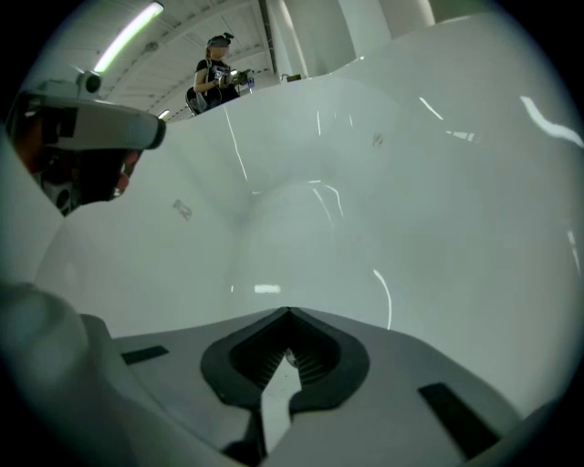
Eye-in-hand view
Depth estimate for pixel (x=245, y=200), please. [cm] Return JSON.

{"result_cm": 59.1}

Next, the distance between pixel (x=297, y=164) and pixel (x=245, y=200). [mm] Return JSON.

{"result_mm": 290}

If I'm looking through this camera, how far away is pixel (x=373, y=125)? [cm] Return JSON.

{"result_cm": 23.6}

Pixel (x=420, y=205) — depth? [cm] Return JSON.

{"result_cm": 17.6}

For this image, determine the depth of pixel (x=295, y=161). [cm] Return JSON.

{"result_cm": 59.2}

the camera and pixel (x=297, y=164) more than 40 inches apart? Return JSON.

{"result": false}

